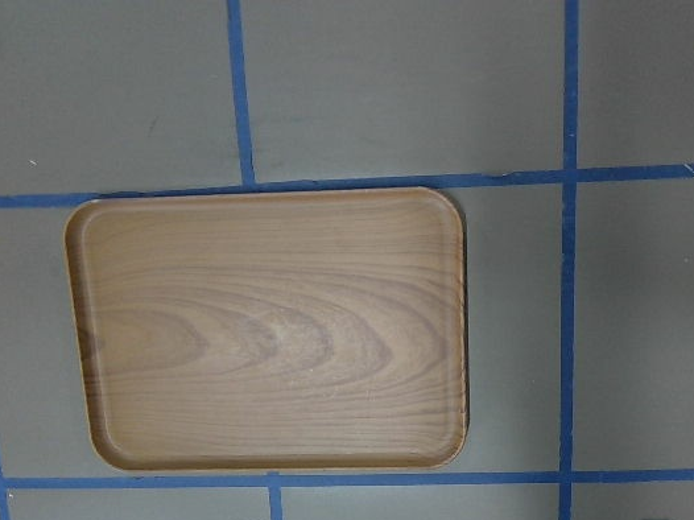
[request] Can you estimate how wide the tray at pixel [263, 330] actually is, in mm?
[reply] 312 mm
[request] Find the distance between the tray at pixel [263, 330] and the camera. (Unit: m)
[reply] Around 0.491 m.
